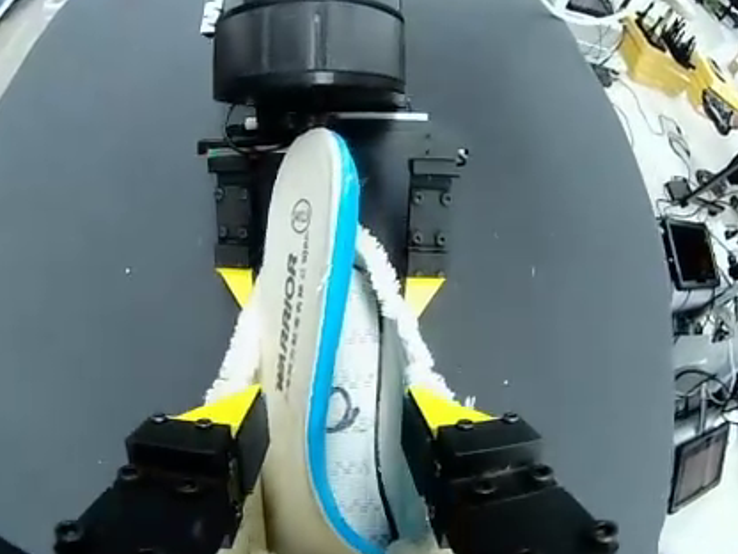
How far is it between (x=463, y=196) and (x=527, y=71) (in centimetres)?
16.5

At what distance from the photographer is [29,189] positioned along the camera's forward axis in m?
0.21

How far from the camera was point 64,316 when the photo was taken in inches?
7.64

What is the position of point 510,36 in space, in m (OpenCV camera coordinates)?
(0.149, -0.238, 0.303)

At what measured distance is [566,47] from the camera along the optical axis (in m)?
0.31

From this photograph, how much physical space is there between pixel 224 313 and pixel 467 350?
145 millimetres

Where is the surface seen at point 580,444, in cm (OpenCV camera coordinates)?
(14.4, 11.4, 20.5)

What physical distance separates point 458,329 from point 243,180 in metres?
0.15

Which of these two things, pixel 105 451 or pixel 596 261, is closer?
pixel 105 451

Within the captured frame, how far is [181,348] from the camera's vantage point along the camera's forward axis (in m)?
0.20

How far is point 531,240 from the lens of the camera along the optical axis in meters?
0.24

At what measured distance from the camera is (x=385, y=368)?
0.638 ft

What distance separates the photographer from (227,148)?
0.17 m

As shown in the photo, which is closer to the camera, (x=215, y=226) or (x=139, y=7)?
(x=215, y=226)

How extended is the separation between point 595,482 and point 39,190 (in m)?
0.48

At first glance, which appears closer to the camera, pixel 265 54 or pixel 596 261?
pixel 265 54

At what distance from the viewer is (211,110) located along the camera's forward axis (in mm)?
246
